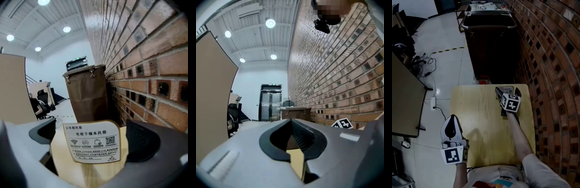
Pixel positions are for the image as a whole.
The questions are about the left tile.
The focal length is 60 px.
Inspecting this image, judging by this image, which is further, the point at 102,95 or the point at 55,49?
the point at 55,49

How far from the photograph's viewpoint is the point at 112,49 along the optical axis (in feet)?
1.169

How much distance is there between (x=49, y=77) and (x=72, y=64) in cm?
254.7

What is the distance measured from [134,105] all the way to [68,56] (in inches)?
204.52

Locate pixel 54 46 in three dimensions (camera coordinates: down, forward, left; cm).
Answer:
(-437.3, 339.3, 359.0)

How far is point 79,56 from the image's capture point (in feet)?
12.256

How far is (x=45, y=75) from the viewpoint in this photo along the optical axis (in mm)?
4038

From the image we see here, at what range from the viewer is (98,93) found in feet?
1.509

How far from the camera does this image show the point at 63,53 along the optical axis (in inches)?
143.50

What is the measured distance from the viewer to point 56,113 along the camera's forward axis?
2.042 metres

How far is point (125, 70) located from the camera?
0.953ft

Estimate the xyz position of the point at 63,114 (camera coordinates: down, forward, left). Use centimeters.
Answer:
(82.4, 195.8, 120.0)

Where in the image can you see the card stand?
[93,146]

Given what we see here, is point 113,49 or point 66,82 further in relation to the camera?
point 66,82

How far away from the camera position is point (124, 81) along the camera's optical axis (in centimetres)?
33.6

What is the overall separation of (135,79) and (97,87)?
11.18 inches

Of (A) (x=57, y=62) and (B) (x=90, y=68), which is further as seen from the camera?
(A) (x=57, y=62)

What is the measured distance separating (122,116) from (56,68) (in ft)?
18.200
